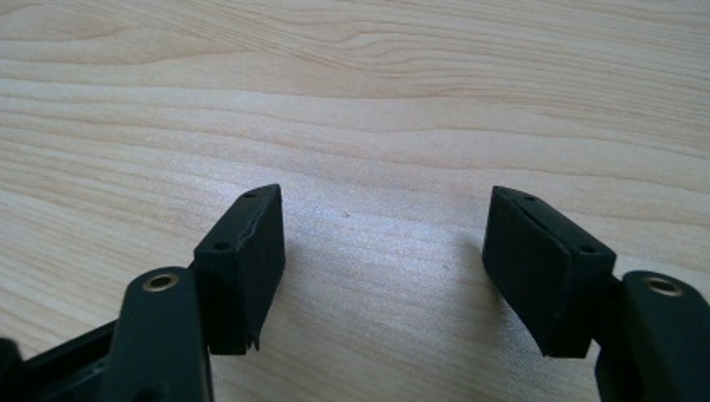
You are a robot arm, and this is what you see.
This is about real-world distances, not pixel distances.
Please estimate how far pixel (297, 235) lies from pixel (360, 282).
0.024 meters.
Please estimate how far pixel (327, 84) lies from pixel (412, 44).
0.042 meters.
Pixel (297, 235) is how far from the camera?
0.109 meters.
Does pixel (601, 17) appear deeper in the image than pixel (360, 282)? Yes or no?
Yes.
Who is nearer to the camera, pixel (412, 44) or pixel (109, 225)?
Pixel (109, 225).
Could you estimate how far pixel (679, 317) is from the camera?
0.055 meters.
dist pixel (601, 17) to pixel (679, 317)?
0.158 meters.
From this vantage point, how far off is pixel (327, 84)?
0.140 meters.
